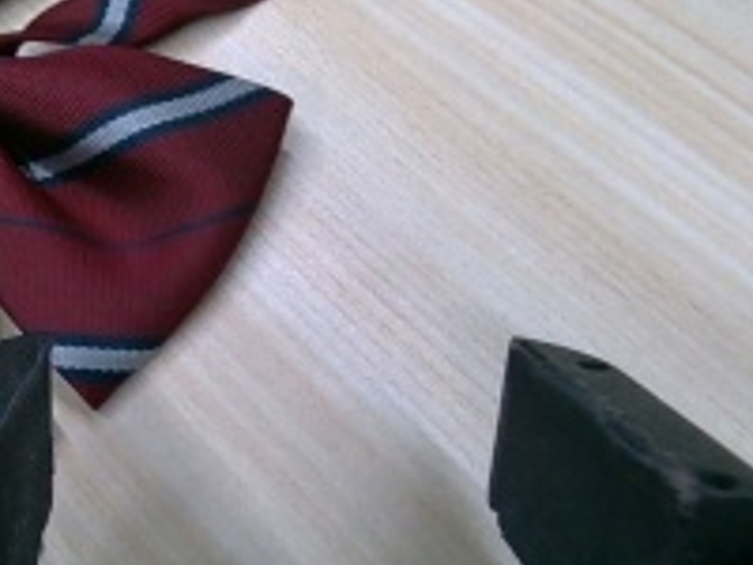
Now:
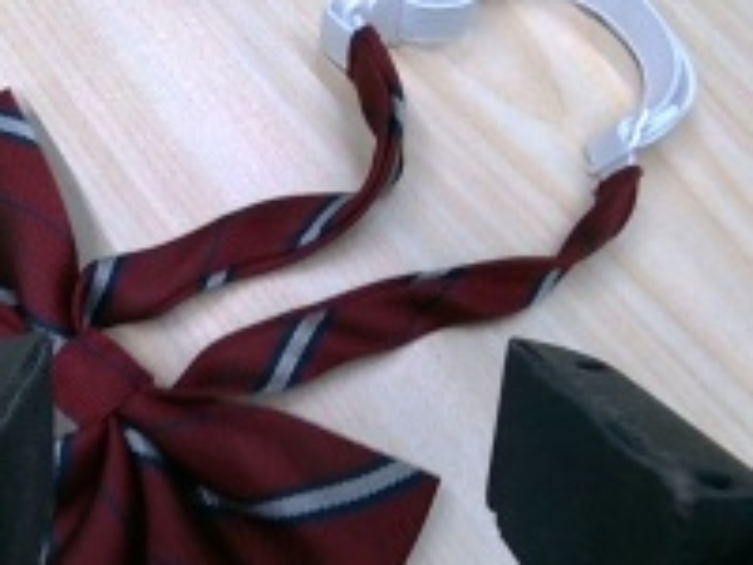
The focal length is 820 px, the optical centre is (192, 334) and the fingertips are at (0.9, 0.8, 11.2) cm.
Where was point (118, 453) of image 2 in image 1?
out of view
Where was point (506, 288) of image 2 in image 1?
out of view
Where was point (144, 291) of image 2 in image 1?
out of view
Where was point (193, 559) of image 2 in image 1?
[19, 207]
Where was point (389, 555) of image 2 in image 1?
[246, 175]
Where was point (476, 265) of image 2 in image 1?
out of view
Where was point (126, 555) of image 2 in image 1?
out of view
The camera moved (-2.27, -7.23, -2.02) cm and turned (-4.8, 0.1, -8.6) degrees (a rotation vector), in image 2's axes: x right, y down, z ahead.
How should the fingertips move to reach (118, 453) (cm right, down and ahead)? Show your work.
In image 1: out of view, so can't triangulate
Depth by eye ≈ 14.3 cm
Right of the camera = (x - centre x) * depth / focal length = (118 - 192) * 14.3 / 820 = -1.3 cm
Down from the camera = (y - centre y) * depth / focal length = (453 - 334) * 14.3 / 820 = 2.1 cm
Offset = (right, down, depth) - fingertips = (-1.3, 2.1, 14.3) - (0.9, 0.8, 11.2) = (-2.2, 1.3, 3.1) cm
Between the fingers? no
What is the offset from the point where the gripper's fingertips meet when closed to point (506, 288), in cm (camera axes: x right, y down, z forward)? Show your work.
In image 1: out of view, so can't triangulate
Depth by eye ≈ 16.1 cm
Right of the camera = (x - centre x) * depth / focal length = (506 - 192) * 16.1 / 820 = 6.2 cm
Down from the camera = (y - centre y) * depth / focal length = (288 - 334) * 16.1 / 820 = -0.9 cm
Offset = (right, down, depth) - fingertips = (6.2, -0.9, 16.1) - (0.9, 0.8, 11.2) = (5.3, -1.7, 4.9) cm
Between the fingers? no
